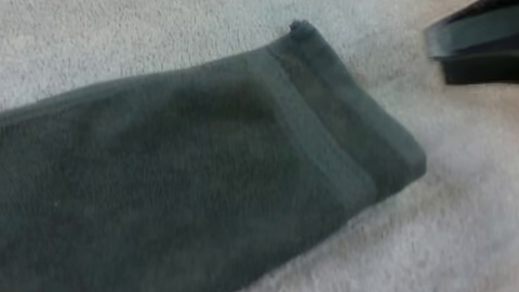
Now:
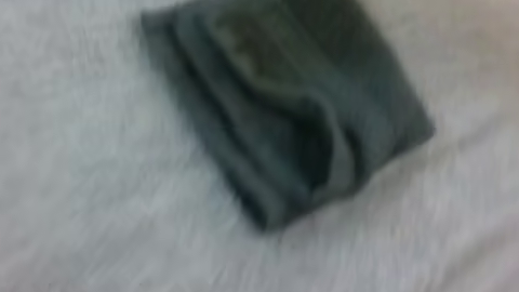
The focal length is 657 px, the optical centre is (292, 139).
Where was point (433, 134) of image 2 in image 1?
[428, 174]
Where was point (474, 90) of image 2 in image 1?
[468, 129]
